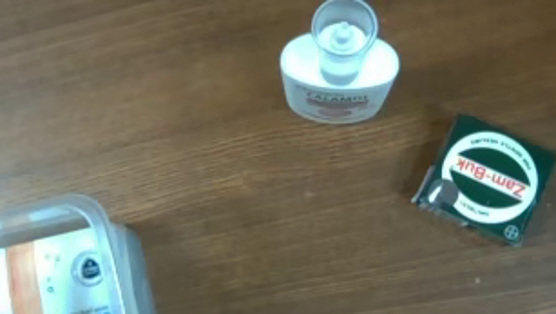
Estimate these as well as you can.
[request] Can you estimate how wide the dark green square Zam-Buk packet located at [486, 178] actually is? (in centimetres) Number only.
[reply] 6.2
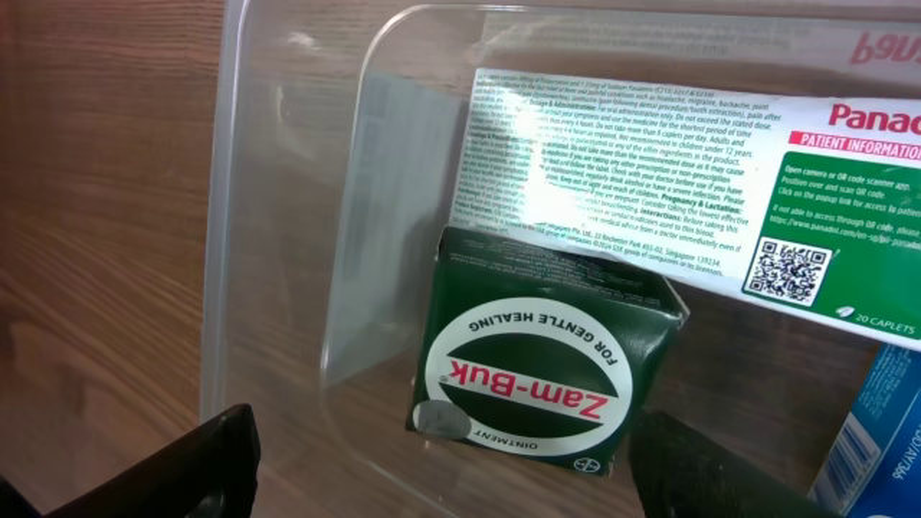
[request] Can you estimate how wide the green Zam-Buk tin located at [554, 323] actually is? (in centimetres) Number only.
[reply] 5.9
